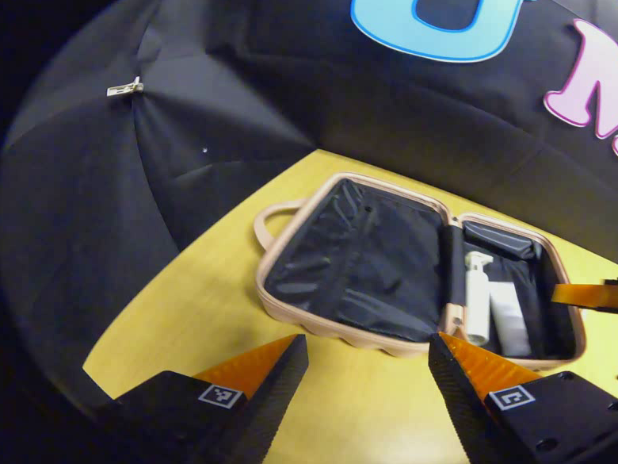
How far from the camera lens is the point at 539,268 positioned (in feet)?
1.13

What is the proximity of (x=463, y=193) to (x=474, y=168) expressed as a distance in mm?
105

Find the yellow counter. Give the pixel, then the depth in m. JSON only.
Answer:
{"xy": [196, 314], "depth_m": 0.294}

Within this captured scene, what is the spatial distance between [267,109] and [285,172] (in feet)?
0.64

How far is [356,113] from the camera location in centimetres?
50.2

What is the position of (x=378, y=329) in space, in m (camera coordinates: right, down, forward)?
(0.067, 0.116, 0.244)

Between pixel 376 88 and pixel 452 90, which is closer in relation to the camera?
pixel 452 90

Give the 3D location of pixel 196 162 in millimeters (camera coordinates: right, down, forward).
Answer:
(-317, -203, 626)

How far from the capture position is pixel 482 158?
0.44 m

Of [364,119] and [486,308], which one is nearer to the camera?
[486,308]

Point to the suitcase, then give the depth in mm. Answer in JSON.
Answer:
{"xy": [410, 274], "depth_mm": 307}

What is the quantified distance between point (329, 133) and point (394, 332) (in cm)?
53.7

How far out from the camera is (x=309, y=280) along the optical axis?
293mm

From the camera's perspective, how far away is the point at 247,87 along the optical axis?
0.52 metres

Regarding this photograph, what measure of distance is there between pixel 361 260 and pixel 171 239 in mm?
581

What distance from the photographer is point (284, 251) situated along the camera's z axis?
1.015 ft

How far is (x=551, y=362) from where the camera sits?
0.579 ft

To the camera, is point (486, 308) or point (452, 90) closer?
point (486, 308)

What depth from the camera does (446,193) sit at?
1.926 feet
